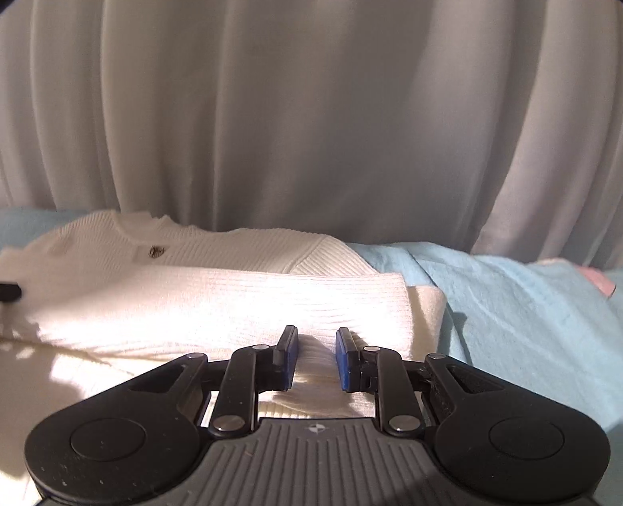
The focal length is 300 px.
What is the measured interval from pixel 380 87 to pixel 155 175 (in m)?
0.30

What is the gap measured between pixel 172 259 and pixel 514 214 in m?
0.39

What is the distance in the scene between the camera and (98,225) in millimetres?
274

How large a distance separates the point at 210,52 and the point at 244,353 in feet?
1.07

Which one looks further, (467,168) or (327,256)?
(467,168)

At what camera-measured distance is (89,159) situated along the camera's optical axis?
0.34 meters

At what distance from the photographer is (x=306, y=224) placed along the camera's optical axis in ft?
1.26

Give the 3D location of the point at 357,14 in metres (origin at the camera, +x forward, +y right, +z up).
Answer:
(0.230, 0.045, 0.245)

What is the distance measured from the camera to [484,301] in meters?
0.21

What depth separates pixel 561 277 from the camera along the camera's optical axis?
0.21 m

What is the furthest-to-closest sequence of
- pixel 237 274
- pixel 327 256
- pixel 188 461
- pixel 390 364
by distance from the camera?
pixel 327 256
pixel 237 274
pixel 390 364
pixel 188 461

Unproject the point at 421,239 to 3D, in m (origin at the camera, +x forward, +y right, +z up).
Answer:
(0.373, 0.144, 0.019)

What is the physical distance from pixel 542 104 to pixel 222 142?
1.256ft

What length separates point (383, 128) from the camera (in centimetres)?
30.3

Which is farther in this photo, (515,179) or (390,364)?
(515,179)

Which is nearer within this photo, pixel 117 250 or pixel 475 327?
pixel 475 327

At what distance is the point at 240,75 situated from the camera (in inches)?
10.92

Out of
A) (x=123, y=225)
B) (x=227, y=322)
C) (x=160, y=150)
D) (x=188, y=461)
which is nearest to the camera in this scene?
(x=188, y=461)

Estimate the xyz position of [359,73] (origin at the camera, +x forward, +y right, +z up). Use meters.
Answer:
(0.270, 0.049, 0.189)

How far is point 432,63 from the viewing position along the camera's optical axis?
0.25 metres

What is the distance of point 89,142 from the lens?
12.69 inches

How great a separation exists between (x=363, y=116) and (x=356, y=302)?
220 millimetres

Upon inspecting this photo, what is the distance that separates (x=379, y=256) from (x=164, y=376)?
0.705 feet
